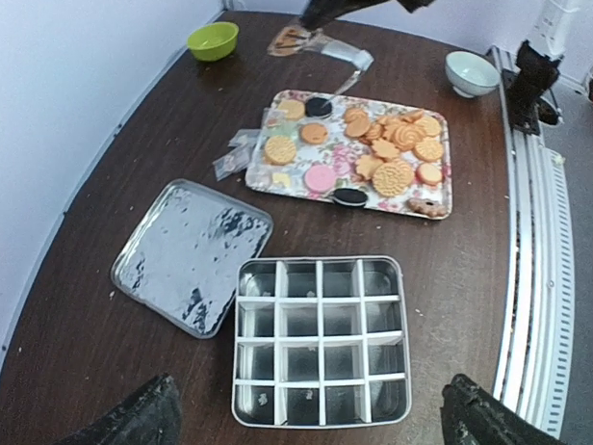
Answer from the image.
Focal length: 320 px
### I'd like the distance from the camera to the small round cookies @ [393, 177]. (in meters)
About 0.424 m.

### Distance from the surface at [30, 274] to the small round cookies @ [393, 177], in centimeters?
About 60.7 cm.

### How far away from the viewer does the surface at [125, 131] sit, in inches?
About 21.6 in.

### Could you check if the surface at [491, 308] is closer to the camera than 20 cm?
Nope.

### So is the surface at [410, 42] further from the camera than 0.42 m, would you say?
Yep.

